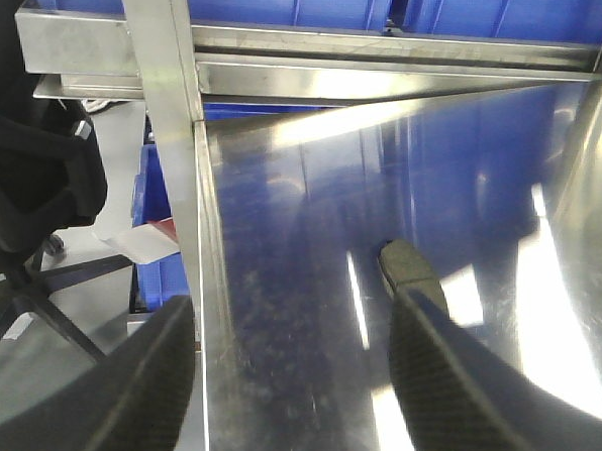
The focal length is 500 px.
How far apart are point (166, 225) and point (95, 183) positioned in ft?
0.84

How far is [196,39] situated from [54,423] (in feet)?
1.98

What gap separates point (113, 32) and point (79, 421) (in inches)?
23.42

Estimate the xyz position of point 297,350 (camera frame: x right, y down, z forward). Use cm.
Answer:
(-0.3, 8.9, 36.0)

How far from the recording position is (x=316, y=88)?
635 mm

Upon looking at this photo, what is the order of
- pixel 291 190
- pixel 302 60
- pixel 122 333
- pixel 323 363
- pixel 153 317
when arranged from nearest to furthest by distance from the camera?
pixel 153 317
pixel 323 363
pixel 291 190
pixel 302 60
pixel 122 333

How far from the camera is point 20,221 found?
0.89m

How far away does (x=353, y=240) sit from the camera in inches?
17.63

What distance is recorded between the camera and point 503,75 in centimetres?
67.8

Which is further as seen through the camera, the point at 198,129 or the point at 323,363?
the point at 198,129

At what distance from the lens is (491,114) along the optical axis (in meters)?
0.62

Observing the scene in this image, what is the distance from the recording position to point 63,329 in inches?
50.00

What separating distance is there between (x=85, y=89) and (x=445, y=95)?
0.47 metres

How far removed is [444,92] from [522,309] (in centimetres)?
37.5

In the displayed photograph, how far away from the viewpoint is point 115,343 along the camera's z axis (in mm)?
1298

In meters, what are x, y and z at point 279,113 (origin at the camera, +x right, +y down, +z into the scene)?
(-0.028, -0.144, 0.636)

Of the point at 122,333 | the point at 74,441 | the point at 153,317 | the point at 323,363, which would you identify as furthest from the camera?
the point at 122,333

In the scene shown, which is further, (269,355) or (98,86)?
(98,86)

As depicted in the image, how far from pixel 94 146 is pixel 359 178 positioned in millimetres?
737

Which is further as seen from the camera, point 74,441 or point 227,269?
point 227,269

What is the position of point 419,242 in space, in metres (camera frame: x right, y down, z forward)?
(0.105, 0.015, 0.445)

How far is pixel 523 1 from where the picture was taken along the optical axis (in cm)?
70.0

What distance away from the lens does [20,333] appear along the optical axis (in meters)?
1.32
